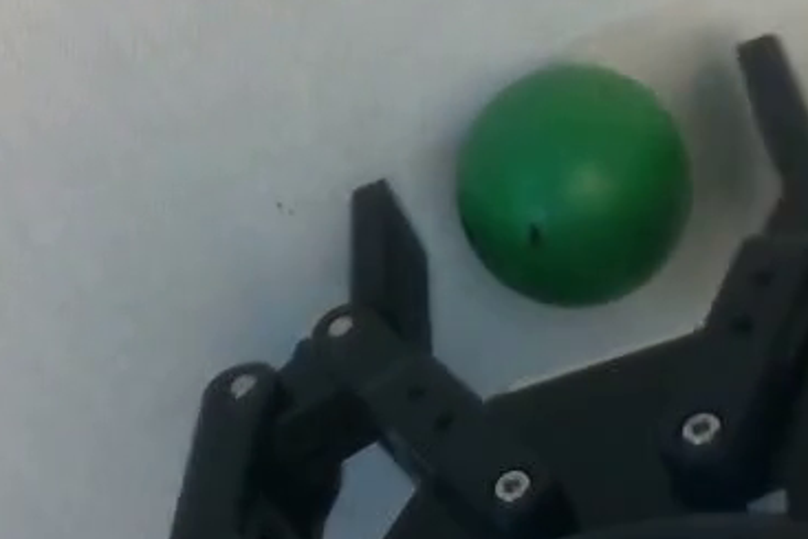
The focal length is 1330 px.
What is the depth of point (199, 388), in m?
0.30
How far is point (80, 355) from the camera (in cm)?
29.9
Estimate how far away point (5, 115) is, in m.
0.27
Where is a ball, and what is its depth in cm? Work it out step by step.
Pixel: (571, 183)
Endpoints: (573, 62), (573, 306)
Size in pixels = 306 - 62 = 244 px
True size ~ 4.4 cm
Depth = focal length * true size / size in pixels = 1330 * 4.4 / 244 = 24.0 cm
